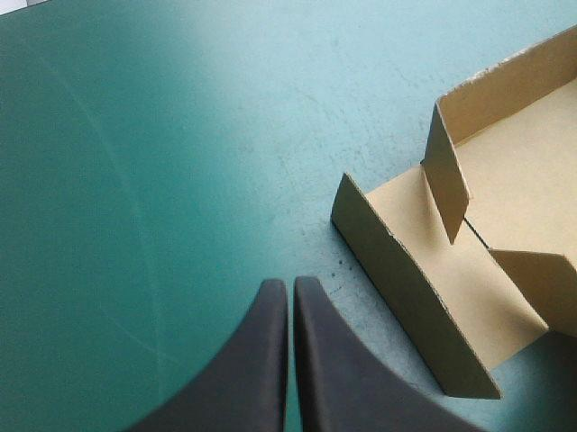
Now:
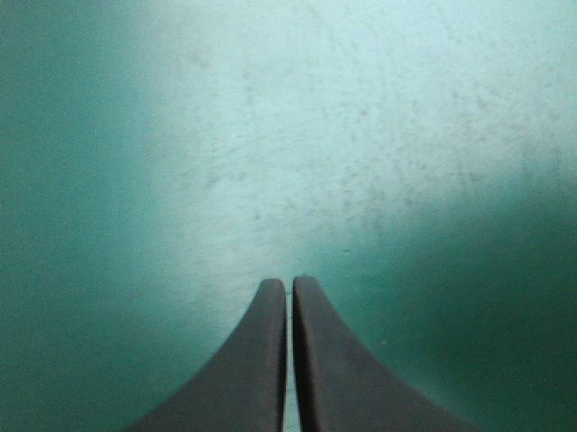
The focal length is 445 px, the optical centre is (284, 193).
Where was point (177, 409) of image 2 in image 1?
on the gripper
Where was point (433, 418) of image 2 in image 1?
on the gripper
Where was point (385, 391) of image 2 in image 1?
on the gripper
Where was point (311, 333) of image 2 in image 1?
on the gripper
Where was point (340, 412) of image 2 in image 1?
on the gripper
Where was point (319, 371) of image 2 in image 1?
on the gripper
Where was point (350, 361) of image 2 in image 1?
on the gripper
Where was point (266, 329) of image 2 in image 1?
on the gripper
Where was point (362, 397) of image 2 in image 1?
on the gripper
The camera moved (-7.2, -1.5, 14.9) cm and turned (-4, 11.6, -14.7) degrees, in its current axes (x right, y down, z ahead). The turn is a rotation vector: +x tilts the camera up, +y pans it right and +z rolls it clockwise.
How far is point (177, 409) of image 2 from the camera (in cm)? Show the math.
Same point in image 1: it moves with the camera, so can't triangulate
Estimated depth: about 6.3 cm
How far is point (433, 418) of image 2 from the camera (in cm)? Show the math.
Same point in image 1: it moves with the camera, so can't triangulate
Estimated depth: about 6.0 cm
